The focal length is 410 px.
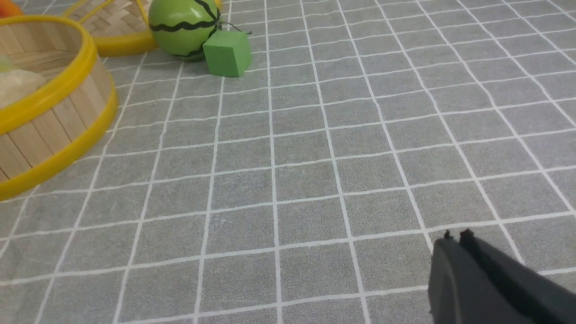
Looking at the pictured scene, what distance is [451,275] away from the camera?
0.298ft

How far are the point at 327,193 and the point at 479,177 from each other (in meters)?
0.109

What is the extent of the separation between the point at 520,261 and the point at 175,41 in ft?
1.197

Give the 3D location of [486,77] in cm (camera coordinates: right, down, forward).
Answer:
(17.7, -8.6, 38.3)

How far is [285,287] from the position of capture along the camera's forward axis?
9.66 inches

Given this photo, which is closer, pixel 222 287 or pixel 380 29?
pixel 222 287

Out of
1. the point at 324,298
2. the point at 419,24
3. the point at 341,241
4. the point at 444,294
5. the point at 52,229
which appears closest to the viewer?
the point at 444,294

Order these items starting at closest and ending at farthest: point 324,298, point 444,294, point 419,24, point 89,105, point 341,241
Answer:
1. point 444,294
2. point 324,298
3. point 341,241
4. point 89,105
5. point 419,24

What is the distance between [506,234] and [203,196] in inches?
8.22

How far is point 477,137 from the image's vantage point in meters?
0.324

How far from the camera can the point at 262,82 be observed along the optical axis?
1.369ft

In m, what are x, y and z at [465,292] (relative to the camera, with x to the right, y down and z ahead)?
(0.035, 0.026, 0.086)

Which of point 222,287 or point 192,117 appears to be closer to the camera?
point 222,287

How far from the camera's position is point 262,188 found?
30.8 cm

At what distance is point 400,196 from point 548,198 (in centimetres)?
9.5

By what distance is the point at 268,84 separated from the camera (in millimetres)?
412

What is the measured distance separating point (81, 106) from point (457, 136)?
314 mm

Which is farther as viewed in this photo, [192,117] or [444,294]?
[192,117]

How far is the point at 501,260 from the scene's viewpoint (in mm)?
95

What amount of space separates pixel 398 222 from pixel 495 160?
95 mm

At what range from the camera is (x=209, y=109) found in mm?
391

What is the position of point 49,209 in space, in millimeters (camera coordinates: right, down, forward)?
(-188, 31, 313)

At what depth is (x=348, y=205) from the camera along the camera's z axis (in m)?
0.286
